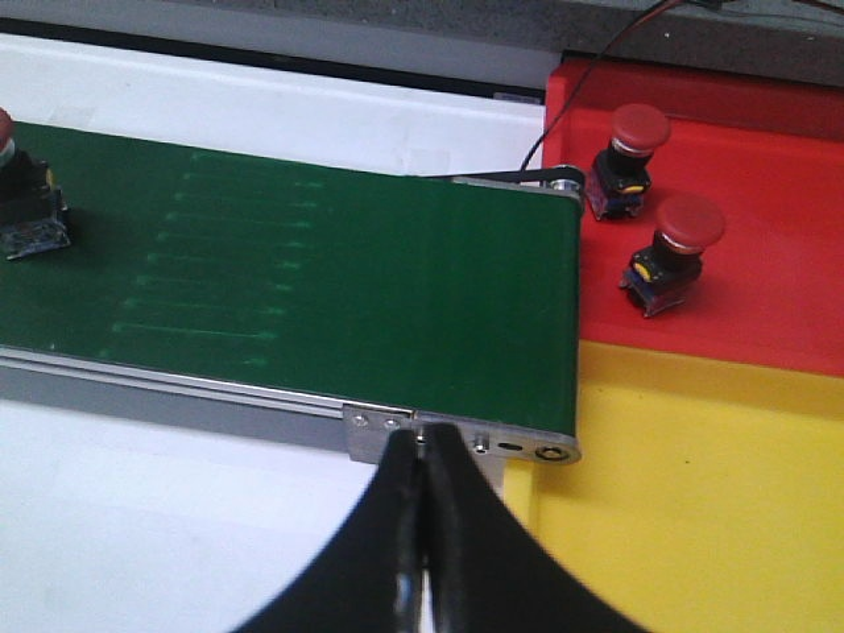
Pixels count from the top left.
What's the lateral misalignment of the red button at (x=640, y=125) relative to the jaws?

Roughly 13.4 centimetres to the right for the red button at (x=640, y=125).

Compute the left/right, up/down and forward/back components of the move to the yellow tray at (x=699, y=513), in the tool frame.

In the end effector's frame, the offset from the fingertips to the yellow tray at (x=699, y=513) is 14.7 centimetres to the right, 15.9 centimetres down and 19.2 centimetres forward.

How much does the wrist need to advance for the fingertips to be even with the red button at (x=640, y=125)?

Roughly 32.5 centimetres.

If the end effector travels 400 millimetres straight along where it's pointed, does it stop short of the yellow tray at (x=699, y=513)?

No.

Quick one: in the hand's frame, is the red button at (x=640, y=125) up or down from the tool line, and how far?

The gripper's vertical error to the red button at (x=640, y=125), expressed in its own frame, is 3.0 centimetres up.

